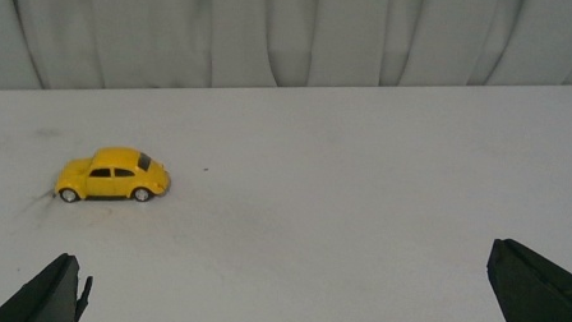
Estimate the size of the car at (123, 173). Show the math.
True span ≈ 11.1 cm
Opposite edges: (59, 175), (167, 173)
Span in pixels = √((167 - 59)² + (175 - 173)²) = 108 px
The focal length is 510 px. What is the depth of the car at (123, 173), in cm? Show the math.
Depth = focal length × true span / span in pixels = 510 × 11.1 / 108 = 52.4 cm
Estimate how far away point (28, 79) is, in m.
0.69
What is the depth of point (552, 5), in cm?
63.1
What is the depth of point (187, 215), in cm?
51.1
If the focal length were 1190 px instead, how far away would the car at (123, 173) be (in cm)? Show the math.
Depth = focal length × true span / span in pixels = 1190 × 11.1 / 108 = 122.3 cm
